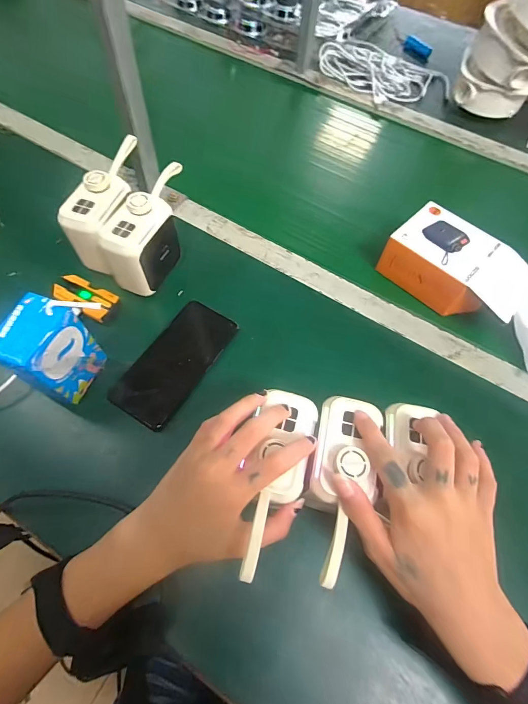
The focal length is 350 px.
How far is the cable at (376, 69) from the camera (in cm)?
69.5
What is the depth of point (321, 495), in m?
0.256
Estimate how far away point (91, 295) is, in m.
0.405
